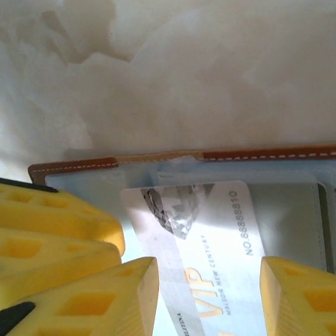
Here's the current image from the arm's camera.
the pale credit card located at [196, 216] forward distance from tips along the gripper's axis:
18 mm
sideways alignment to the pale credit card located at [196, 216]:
Left by 5 mm
